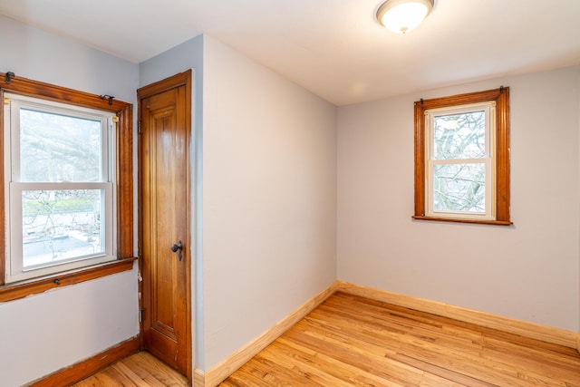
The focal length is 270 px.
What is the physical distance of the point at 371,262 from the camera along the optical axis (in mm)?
3473

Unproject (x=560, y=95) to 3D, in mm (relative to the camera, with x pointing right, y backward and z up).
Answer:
(2447, -2471, 885)

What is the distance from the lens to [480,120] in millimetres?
2848

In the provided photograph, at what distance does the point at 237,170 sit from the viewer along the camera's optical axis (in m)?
2.16

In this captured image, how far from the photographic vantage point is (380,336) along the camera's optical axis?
2602 mm

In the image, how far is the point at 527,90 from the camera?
2.60 meters

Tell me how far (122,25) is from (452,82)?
2.99 metres

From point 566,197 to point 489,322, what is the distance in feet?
4.58

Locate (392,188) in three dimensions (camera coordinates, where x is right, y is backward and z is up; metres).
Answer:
(1.25, -3.31, 0.05)

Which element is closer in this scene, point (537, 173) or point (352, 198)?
point (537, 173)

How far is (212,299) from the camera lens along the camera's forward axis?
1973mm

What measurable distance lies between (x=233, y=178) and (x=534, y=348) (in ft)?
9.92

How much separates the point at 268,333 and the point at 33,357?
1651 mm

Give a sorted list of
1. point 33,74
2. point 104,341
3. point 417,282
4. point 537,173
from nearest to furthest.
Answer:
point 33,74 → point 104,341 → point 537,173 → point 417,282

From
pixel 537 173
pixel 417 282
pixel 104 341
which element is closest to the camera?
pixel 104 341

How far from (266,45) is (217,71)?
43 centimetres

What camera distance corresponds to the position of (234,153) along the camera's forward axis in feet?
6.97

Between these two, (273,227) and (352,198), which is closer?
(273,227)

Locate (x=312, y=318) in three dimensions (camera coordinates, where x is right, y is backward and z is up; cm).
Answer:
(24, -297, -136)

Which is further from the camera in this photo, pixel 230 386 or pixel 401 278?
pixel 401 278

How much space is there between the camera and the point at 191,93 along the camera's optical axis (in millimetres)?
1928

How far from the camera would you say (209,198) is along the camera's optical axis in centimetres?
193

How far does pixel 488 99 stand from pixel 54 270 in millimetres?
4032
